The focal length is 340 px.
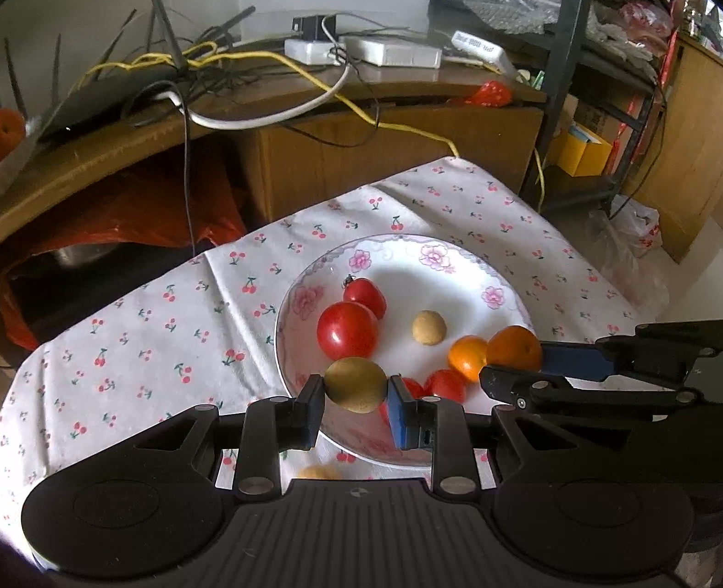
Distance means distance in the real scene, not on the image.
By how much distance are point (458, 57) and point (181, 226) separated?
474 millimetres

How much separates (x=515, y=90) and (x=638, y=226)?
2.308 ft

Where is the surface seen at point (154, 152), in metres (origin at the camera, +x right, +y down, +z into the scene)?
(-0.175, -0.122, 0.236)

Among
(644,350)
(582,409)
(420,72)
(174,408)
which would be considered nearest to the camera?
(582,409)

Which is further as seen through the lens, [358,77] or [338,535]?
[358,77]

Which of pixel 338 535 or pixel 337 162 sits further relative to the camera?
pixel 337 162

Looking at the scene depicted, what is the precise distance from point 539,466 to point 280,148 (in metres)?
0.33

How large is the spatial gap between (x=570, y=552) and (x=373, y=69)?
47.6 cm

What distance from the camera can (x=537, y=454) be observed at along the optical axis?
0.209 feet

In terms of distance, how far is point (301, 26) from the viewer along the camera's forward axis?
39.7cm

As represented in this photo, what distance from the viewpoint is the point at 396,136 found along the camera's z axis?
35.9 centimetres

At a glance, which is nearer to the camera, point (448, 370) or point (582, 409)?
point (582, 409)

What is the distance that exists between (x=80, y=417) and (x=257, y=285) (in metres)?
0.20

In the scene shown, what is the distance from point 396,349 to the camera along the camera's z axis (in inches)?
9.60

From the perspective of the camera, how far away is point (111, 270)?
1.077ft

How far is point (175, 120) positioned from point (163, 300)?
6.30 inches

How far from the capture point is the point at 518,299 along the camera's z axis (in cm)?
24.1

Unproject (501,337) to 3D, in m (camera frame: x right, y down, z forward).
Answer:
(0.073, 0.022, 0.168)

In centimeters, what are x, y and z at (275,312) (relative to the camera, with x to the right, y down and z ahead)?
(-6.8, 1.5, 26.7)

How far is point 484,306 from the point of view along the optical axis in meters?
0.26

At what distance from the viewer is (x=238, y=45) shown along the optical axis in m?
0.45

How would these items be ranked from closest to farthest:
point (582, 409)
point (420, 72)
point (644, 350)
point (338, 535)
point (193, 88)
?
point (338, 535) < point (582, 409) < point (644, 350) < point (193, 88) < point (420, 72)

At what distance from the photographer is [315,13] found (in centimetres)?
45.5
